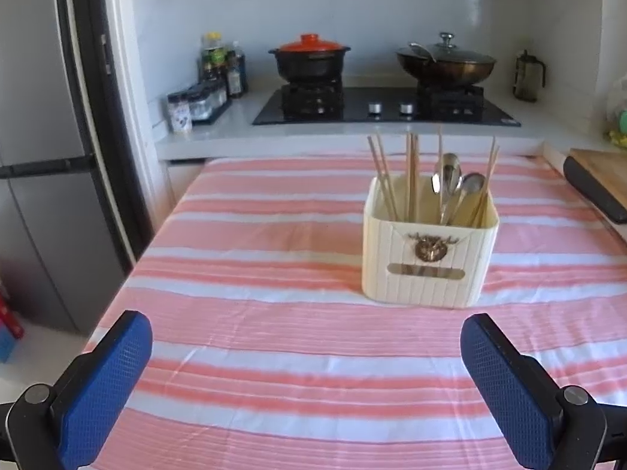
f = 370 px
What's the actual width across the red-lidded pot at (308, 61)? 8.0 inches
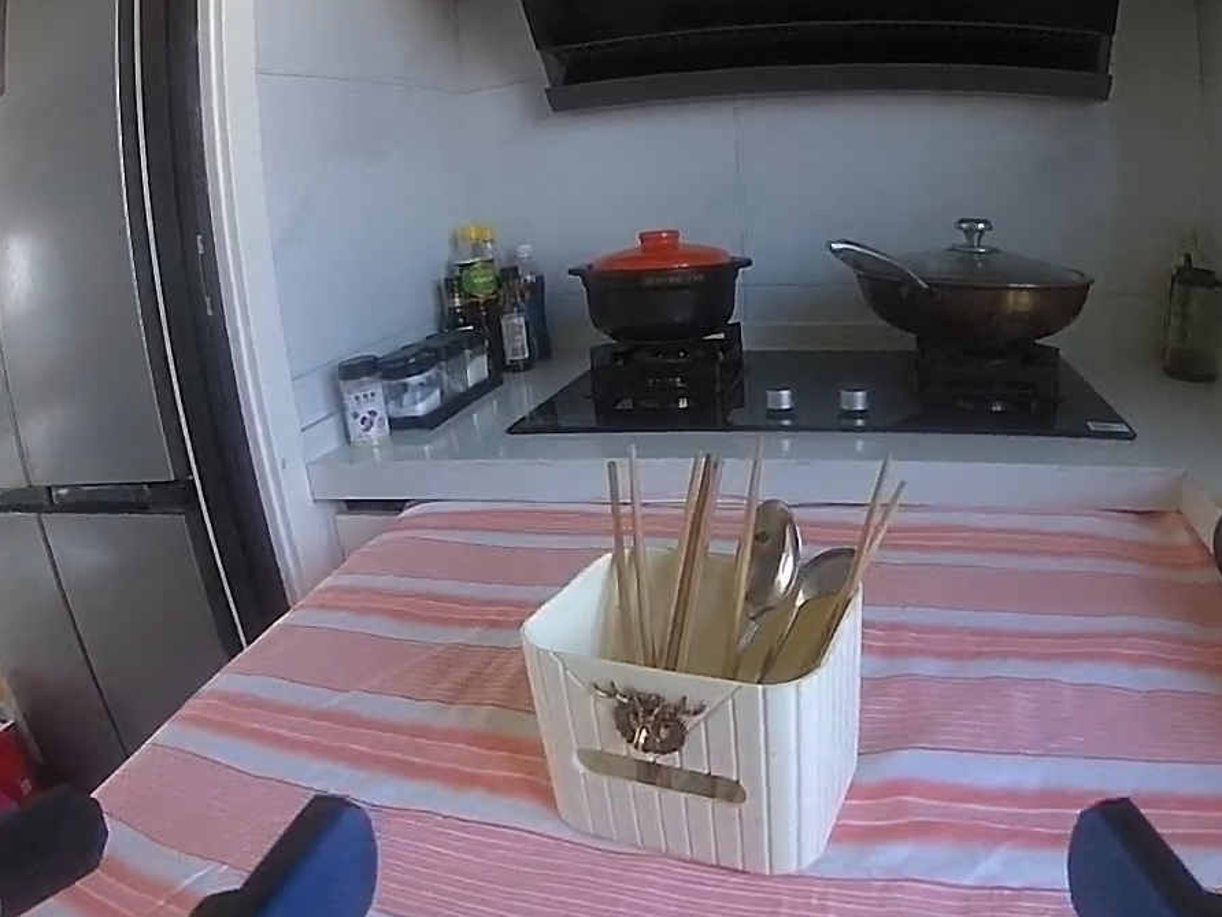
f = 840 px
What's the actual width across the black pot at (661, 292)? 8.0 inches
